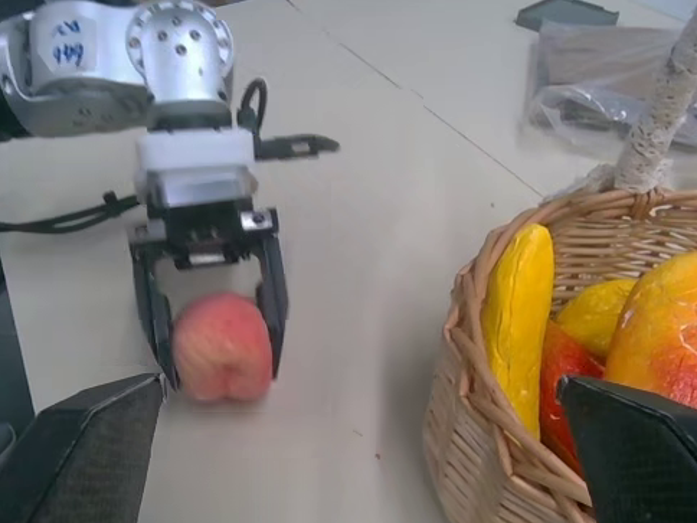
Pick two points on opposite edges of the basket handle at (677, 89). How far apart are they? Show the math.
Real span ~ 1.7 cm
Edges: (655, 78), (691, 96)
Span in pixels = sqrt((691 - 655)**2 + (96 - 78)**2) = 40 px
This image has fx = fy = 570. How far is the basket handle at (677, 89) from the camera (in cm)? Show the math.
Depth = focal length * real span / span in pixels = 570 * 1.7 / 40 = 24.2 cm
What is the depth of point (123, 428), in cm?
8.1
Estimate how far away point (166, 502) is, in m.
0.274
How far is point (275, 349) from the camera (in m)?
0.287
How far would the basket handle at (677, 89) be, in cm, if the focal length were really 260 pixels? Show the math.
Depth = focal length * real span / span in pixels = 260 * 1.7 / 40 = 11.1 cm
